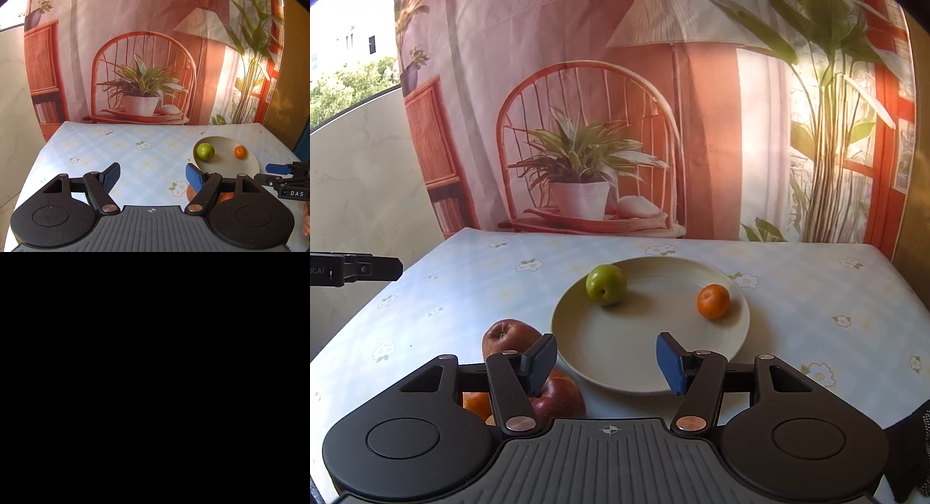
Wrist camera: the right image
Prompt: What's the green apple at (606, 285)'s width, in mm? Digits only.
Response: 45

Prompt: Farther one, the small orange at (713, 302) or the tabletop at (813, 279)?
Response: tabletop

